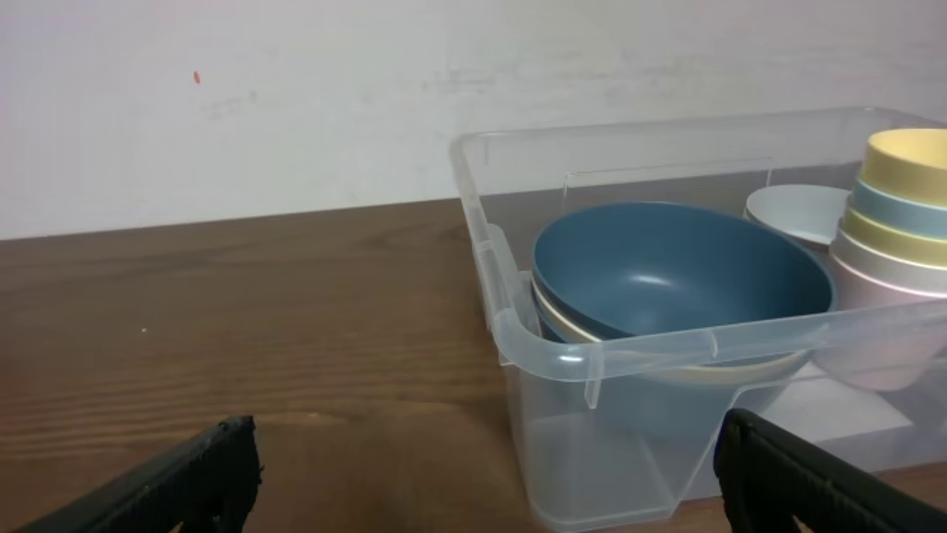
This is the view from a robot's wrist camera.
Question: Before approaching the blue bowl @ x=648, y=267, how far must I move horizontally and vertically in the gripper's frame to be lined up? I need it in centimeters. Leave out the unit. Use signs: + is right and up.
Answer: (12.5, -8.2)

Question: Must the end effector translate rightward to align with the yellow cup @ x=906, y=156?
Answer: yes

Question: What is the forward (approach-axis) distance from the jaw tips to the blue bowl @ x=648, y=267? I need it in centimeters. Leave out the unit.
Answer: 24.6

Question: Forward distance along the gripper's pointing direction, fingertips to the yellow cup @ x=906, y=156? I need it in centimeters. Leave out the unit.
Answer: 18.9

